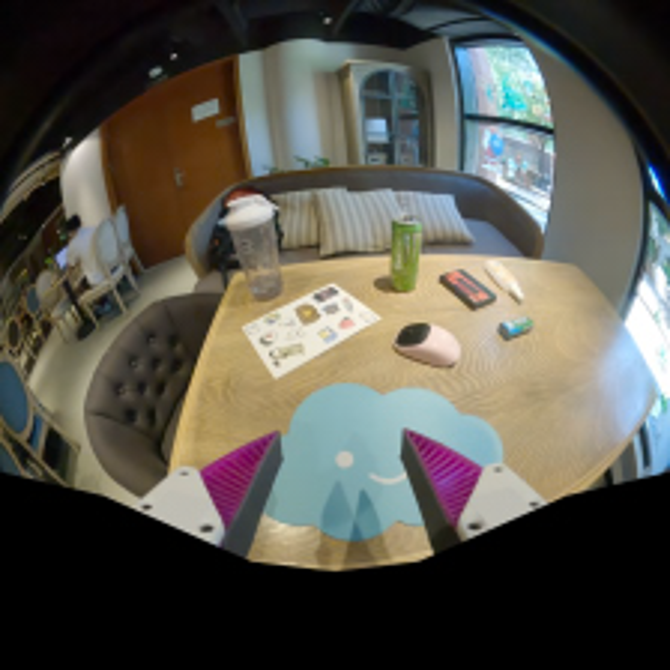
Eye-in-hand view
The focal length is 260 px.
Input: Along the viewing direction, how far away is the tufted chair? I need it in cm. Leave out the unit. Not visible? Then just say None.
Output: 56.0
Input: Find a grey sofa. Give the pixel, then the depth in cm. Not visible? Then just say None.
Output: (300, 252), 119.6 cm
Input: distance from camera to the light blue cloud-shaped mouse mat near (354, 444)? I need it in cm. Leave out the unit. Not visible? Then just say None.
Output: 30.0
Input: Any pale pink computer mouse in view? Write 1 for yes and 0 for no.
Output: 1
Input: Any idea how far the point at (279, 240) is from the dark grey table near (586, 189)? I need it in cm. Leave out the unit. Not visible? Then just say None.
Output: None
